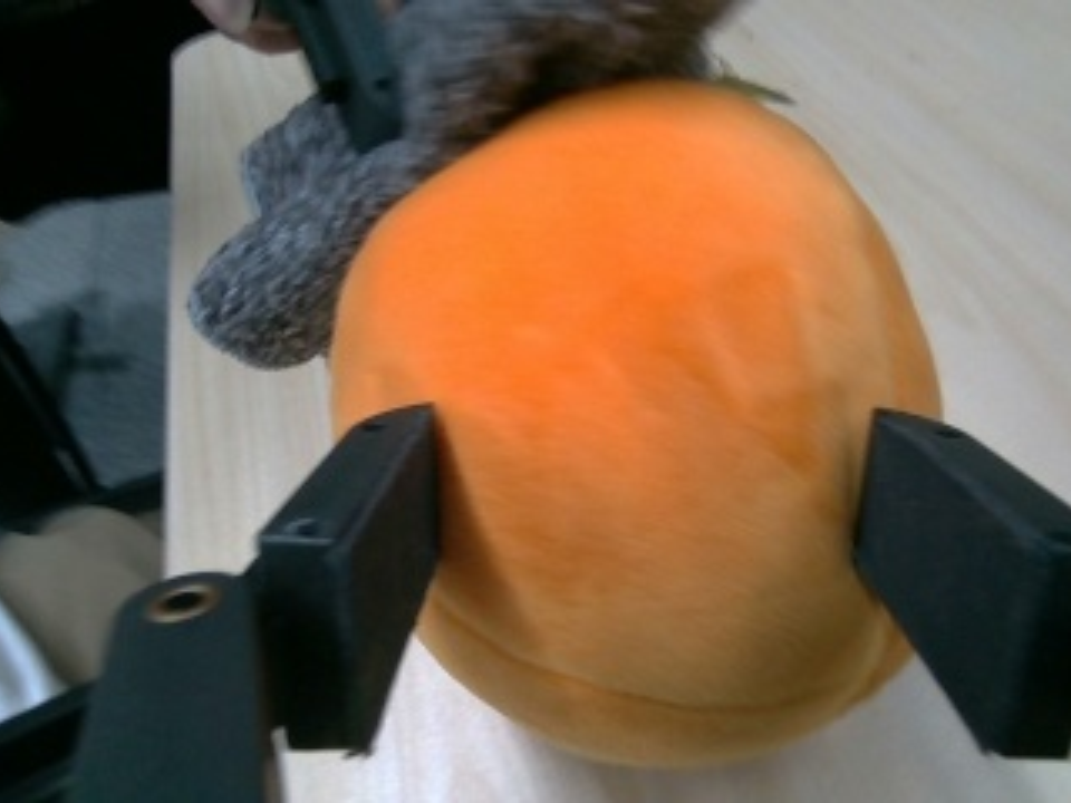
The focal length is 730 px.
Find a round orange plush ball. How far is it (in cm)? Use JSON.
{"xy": [624, 292], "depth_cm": 10.7}
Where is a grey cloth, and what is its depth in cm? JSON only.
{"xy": [493, 58], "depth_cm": 12.7}
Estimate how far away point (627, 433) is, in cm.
10.2
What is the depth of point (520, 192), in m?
0.12
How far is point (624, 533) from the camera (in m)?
0.10
